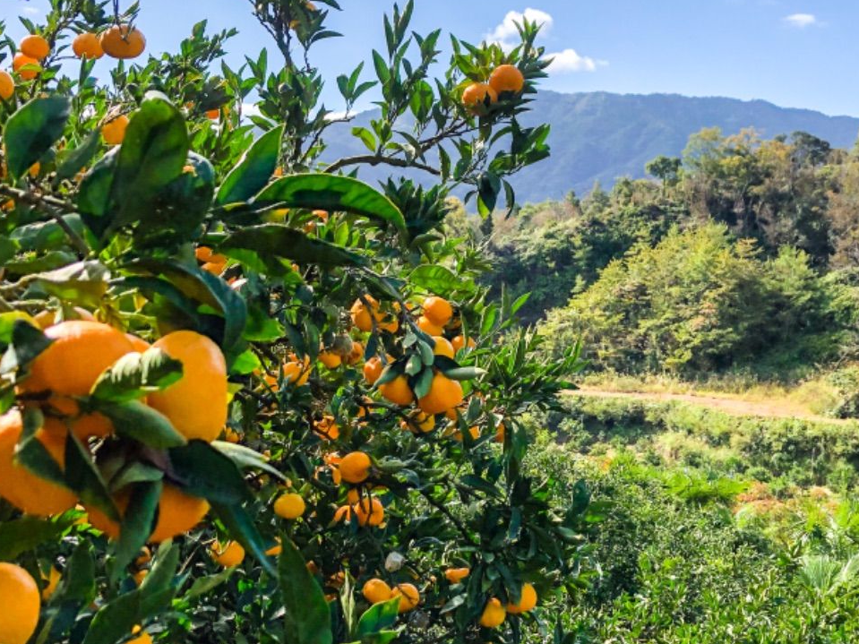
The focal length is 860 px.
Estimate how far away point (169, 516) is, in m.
0.414
